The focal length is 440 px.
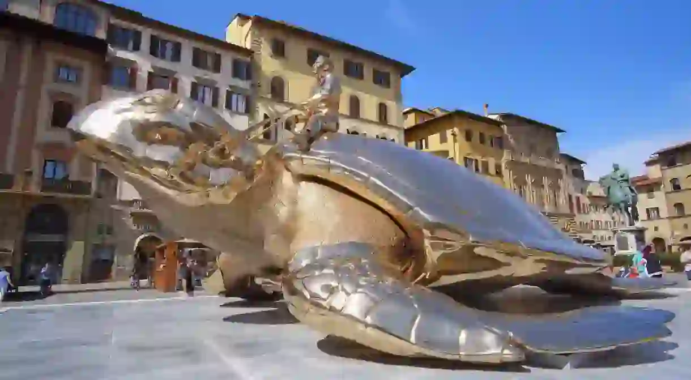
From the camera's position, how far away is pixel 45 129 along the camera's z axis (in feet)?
79.9

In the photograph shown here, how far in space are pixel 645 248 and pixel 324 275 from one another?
576 inches

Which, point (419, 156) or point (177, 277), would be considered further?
point (177, 277)

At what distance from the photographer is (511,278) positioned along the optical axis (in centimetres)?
382

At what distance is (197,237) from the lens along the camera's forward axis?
204 inches

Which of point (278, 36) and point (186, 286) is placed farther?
point (278, 36)

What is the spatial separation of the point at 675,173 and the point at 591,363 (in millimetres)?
59601

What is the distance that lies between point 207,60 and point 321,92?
1073 inches

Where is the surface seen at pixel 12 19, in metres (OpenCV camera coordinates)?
(-17.93, -9.19, 23.67)

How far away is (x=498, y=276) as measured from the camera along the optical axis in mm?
3764

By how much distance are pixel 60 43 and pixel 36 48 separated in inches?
48.8

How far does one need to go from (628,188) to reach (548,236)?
26.8 m

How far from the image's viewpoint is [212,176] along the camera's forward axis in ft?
16.9

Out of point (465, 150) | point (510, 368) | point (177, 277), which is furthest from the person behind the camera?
point (465, 150)

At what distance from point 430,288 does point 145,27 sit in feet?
97.4

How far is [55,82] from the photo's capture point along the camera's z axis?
82.3 feet

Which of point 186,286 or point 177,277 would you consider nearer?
point 186,286

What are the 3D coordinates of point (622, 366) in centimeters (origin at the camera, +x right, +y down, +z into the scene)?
(175, 112, 279)

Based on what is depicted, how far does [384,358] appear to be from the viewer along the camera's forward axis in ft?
10.2

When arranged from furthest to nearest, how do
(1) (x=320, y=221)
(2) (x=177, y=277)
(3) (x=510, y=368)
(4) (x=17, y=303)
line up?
(2) (x=177, y=277)
(4) (x=17, y=303)
(1) (x=320, y=221)
(3) (x=510, y=368)

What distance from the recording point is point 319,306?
3.03 metres

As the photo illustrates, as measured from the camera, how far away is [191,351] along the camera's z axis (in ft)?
11.3

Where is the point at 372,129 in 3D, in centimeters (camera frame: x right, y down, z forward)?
(220, -491, 3594)
